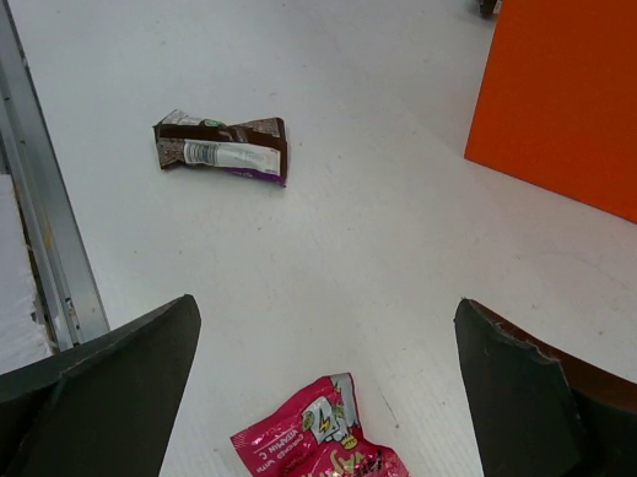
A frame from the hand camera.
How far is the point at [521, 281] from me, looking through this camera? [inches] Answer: 13.7 inches
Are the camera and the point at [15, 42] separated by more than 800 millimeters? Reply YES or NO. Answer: NO
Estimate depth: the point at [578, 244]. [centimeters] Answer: 35.7 centimeters
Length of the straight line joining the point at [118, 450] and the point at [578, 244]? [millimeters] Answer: 355 millimeters
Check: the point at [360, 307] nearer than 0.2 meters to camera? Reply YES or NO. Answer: NO
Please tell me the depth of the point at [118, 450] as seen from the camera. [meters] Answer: 0.099 meters
